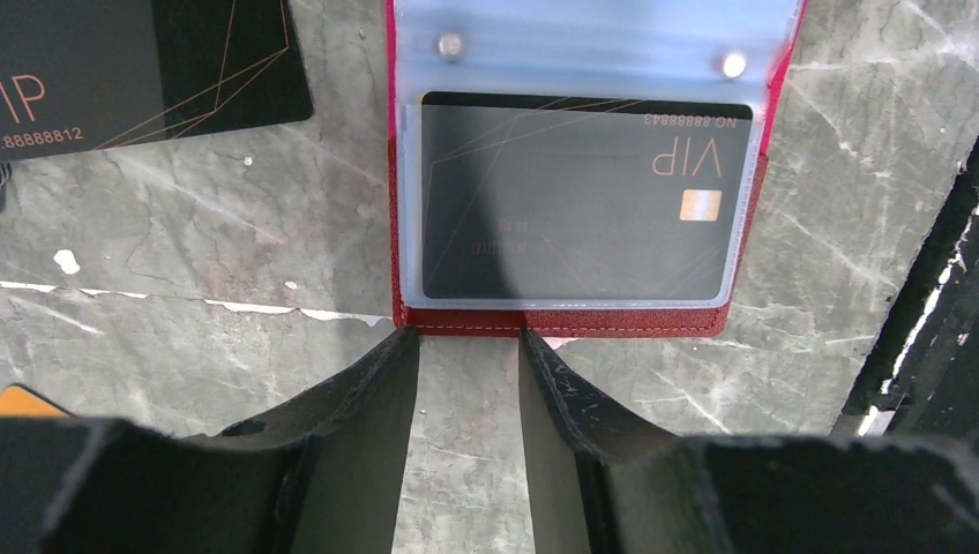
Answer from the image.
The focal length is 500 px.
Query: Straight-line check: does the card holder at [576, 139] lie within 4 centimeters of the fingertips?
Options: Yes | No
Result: No
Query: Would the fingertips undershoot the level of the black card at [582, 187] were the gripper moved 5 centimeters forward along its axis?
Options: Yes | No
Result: No
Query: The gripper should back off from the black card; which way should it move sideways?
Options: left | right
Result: left
